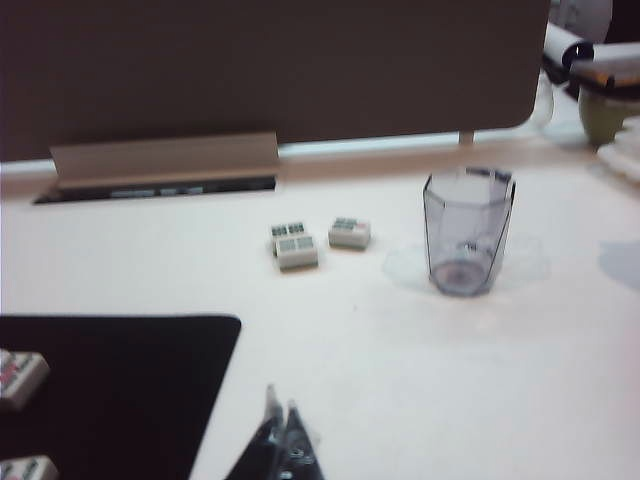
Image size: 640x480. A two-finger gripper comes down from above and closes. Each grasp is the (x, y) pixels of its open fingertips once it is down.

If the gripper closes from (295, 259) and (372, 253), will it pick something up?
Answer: No

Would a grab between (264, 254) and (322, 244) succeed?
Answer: Yes

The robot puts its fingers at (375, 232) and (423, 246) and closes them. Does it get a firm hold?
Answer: No

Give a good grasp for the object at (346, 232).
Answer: [[325, 234], [377, 239]]

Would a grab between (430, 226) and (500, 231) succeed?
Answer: No

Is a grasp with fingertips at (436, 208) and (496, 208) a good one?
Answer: No

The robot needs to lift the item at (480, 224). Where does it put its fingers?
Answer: [[419, 205], [519, 213]]

